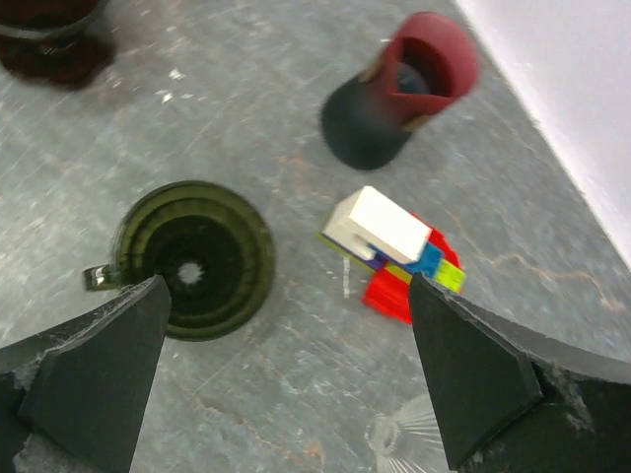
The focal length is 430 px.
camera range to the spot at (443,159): 46.8 cm
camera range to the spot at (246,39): 41.1 cm
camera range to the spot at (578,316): 49.4 cm
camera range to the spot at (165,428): 32.1 cm
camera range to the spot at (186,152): 36.8 cm
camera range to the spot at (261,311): 36.5 cm
